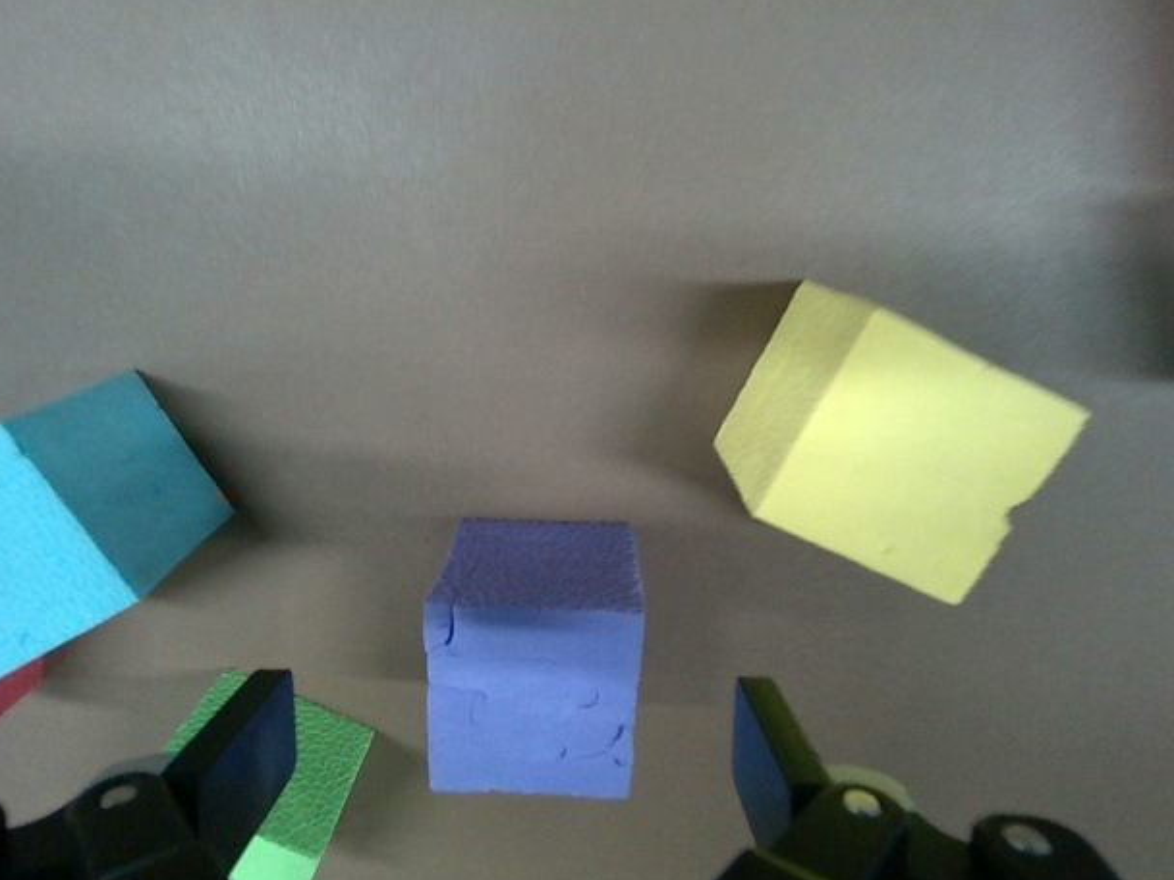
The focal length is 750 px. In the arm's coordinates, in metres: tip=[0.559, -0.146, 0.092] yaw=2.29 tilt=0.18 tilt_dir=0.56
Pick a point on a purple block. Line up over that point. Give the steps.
Purple block: pixel (531, 612)
Spot straight below the gripper: (527, 624)
Gap right in the picture ≈ 0.002 m
Gap up in the picture ≈ 0.004 m
Picture right, in the arm's axes = (cos(yaw), sin(yaw)) = (cos(2.29), sin(2.29)) = (-0.659, 0.752)
Picture up, in the arm's axes = (-sin(yaw), cos(yaw)) = (-0.752, -0.659)
Move = gap right × picture right + gap up × picture up = 0.002 × (-0.659, 0.752) + 0.004 × (-0.752, -0.659) = (-0.004, -0.001) m
Goal = tip + move = (0.559, -0.146) + (-0.004, -0.001) = (0.555, -0.147) m
Distance to move = √((-0.004)² + (-0.001)²) = 0.004 m
Lined up before the move (within 0.02 m)? 0.004 < 0.02, so yes
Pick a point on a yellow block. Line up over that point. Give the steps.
Yellow block: pixel (871, 439)
Spot straight below the gripper: (527, 624)
Gap right in the picture ≈ 0.087 m
Gap up in the picture ≈ 0.052 m
Picture right, in the arm's axes = (cos(yaw), sin(yaw)) = (cos(2.29), sin(2.29)) = (-0.659, 0.752)
Picture up, in the arm's axes = (-sin(yaw), cos(yaw)) = (-0.752, -0.659)
Move = gap right × picture right + gap up × picture up = 0.087 × (-0.659, 0.752) + 0.052 × (-0.752, -0.659) = (-0.096, 0.031) m
Goal = tip + move = (0.559, -0.146) + (-0.096, 0.031) = (0.463, -0.115) m
Distance to move = √((-0.096)² + 0.031²) = 0.101 m
Lined up before the move (within 0.02 m)? 0.101 ≥ 0.02, so no
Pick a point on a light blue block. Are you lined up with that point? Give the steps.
Light blue block: pixel (74, 500)
Spot straight below the gripper: (527, 624)
Gap right in the picture ≈ -0.120 m
Gap up in the picture ≈ 0.036 m
Picture right, in the arm's axes = (cos(yaw), sin(yaw)) = (cos(2.29), sin(2.29)) = (-0.659, 0.752)
Picture up, in the arm's axes = (-sin(yaw), cos(yaw)) = (-0.752, -0.659)
Move = gap right × picture right + gap up × picture up = -0.120 × (-0.659, 0.752) + 0.036 × (-0.752, -0.659) = (0.052, -0.114) m
Goal = tip + move = (0.559, -0.146) + (0.052, -0.114) = (0.611, -0.260) m
Distance to move = √(0.052² + (-0.114)²) = 0.125 m
Lined up (within 0.02 m)? 0.125 ≥ 0.02, so no
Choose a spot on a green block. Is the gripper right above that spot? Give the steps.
Green block: pixel (282, 857)
Spot straight below the gripper: (527, 624)
Gap right in the picture ≈ -0.078 m
Gap up in the picture ≈ -0.083 m
Picture right, in the arm's axes = (cos(yaw), sin(yaw)) = (cos(2.29), sin(2.29)) = (-0.659, 0.752)
Picture up, in the arm's axes = (-sin(yaw), cos(yaw)) = (-0.752, -0.659)
Move = gap right × picture right + gap up × picture up = -0.078 × (-0.659, 0.752) + (-0.083) × (-0.752, -0.659) = (0.114, -0.004) m
Goal = tip + move = (0.559, -0.146) + (0.114, -0.004) = (0.673, -0.150) m
Distance to move = √(0.114² + (-0.004)²) = 0.114 m
Lined up (within 0.02 m)? 0.114 ≥ 0.02, so no
